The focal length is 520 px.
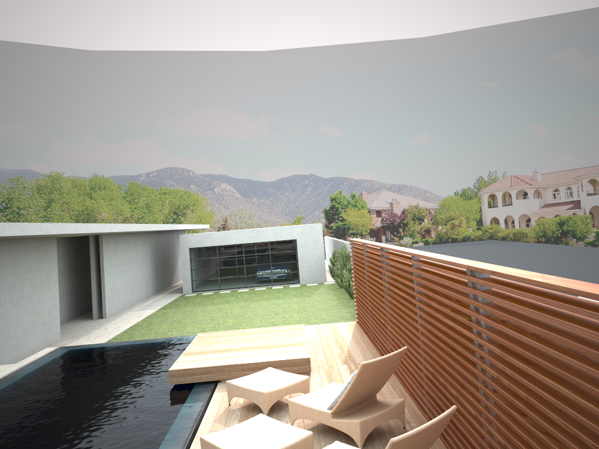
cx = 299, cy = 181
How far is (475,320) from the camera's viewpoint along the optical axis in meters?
3.80

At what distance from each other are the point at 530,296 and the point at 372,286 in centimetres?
557

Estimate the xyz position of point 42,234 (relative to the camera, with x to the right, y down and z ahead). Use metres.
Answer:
(-5.40, 1.13, 10.87)

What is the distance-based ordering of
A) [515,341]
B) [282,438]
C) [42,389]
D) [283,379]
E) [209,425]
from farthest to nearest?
[42,389]
[283,379]
[209,425]
[282,438]
[515,341]

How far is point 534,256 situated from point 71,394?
3225cm

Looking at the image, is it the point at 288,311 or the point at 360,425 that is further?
the point at 288,311

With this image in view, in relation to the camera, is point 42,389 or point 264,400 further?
point 42,389

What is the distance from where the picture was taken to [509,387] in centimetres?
319

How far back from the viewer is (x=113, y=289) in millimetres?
19241

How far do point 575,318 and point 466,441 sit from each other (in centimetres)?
218

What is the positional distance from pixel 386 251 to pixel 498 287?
4.01m

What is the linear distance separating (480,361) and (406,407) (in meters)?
2.42

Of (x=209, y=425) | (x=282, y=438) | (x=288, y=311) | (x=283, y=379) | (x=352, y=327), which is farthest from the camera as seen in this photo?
(x=288, y=311)

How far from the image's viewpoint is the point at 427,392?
5.39m

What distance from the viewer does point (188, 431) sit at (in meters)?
5.63

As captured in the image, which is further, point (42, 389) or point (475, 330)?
point (42, 389)

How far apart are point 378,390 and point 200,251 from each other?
20111 mm

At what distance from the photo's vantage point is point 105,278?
18.5m

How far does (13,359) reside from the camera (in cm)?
1210

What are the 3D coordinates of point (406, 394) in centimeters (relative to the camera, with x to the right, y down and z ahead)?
(128, 256, 621)

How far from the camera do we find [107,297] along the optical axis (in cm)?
1863

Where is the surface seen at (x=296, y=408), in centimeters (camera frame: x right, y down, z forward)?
(-3, 237, 539)

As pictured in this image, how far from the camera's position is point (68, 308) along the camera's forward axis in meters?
18.7
